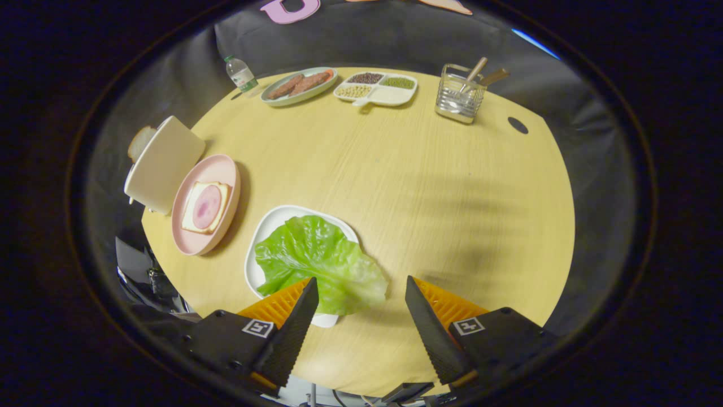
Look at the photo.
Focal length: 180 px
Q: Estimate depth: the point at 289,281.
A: approx. 19 cm
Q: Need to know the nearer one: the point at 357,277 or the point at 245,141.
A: the point at 357,277
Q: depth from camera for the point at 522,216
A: approx. 21 cm
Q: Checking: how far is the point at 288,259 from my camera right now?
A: approx. 19 cm
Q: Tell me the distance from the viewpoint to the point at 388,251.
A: approx. 21 cm
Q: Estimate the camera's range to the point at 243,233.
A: approx. 24 cm
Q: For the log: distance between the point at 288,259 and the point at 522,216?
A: approx. 33 cm
